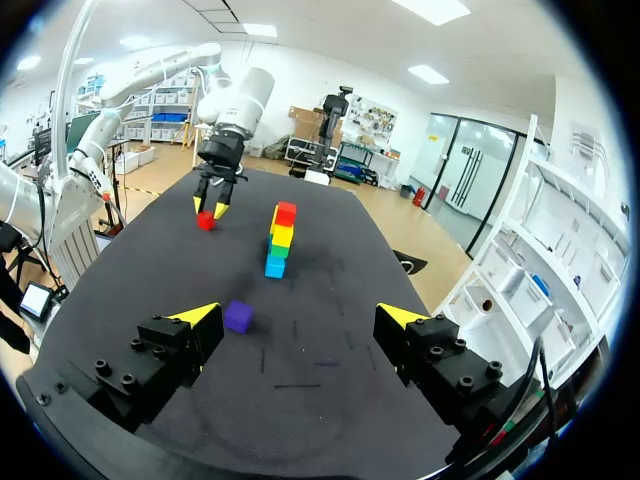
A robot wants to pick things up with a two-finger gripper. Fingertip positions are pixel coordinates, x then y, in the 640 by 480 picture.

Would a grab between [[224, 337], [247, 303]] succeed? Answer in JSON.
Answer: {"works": true}

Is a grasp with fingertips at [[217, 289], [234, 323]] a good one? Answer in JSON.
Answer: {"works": false, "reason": "finger_hits_object"}

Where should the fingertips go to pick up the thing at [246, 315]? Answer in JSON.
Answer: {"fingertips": [[222, 313], [256, 328]]}

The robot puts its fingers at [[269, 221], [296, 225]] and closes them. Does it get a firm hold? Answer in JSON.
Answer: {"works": true}

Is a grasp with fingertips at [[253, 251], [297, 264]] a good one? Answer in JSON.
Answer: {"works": false, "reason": "misses"}

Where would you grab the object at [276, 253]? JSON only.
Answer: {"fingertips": [[267, 224], [297, 229]]}

